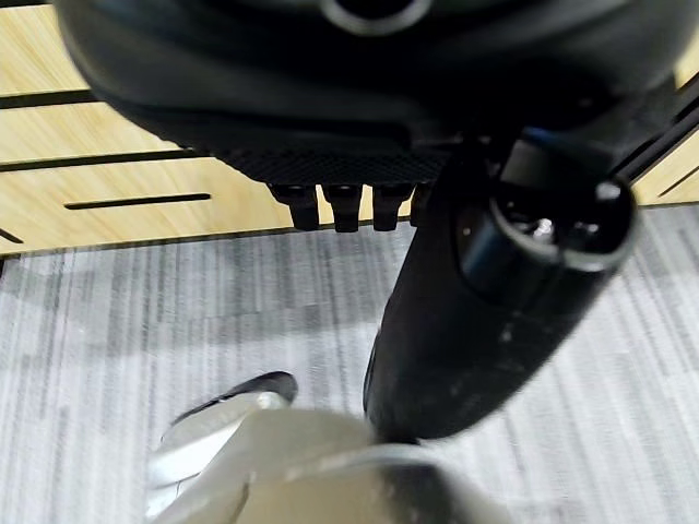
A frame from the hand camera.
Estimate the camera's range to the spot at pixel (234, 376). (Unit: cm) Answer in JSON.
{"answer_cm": 61.9}

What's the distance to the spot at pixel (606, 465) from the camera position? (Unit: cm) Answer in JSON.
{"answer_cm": 63.0}

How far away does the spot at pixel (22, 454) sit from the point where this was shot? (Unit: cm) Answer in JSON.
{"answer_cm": 55.1}

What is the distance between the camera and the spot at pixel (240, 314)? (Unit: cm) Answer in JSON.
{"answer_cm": 65.7}

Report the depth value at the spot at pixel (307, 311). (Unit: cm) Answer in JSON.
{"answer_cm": 67.0}

